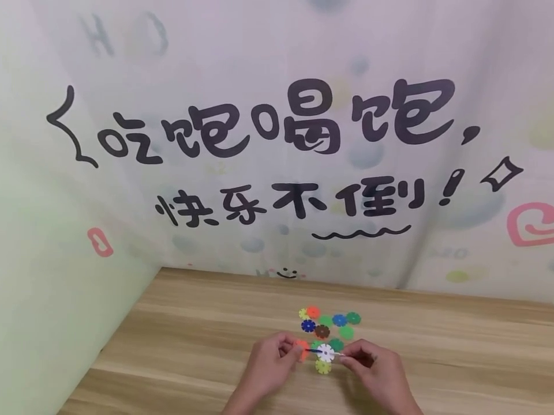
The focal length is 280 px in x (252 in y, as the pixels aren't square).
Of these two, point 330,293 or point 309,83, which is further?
point 330,293

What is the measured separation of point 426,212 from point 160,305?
2.160ft

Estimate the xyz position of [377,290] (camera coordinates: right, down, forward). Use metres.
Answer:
(0.258, 0.237, 0.717)

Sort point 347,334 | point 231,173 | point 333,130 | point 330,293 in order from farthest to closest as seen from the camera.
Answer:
point 330,293
point 347,334
point 231,173
point 333,130

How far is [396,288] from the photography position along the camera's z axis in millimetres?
712

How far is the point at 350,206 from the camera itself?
54.9 centimetres

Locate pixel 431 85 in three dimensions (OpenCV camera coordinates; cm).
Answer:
(21.8, -18.9, 39.4)

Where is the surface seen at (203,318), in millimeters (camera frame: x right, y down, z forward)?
(-174, 291, 651)

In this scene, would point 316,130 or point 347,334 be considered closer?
point 316,130

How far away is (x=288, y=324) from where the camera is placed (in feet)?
2.09

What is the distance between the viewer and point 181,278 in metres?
0.78

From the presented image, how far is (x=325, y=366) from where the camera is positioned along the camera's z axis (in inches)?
21.59

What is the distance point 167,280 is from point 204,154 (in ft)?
1.52

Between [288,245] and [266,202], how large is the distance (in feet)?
0.47

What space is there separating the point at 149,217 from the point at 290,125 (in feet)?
1.32

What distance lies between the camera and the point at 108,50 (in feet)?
1.33

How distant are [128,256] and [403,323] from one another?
2.204 ft

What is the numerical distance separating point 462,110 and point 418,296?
49.3 centimetres

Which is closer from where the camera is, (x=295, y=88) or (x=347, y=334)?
(x=295, y=88)

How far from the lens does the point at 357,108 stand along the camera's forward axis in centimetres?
42.4

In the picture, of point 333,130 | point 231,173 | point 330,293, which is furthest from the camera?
point 330,293

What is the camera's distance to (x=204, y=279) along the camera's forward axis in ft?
2.53

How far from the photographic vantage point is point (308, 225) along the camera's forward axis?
23.84 inches
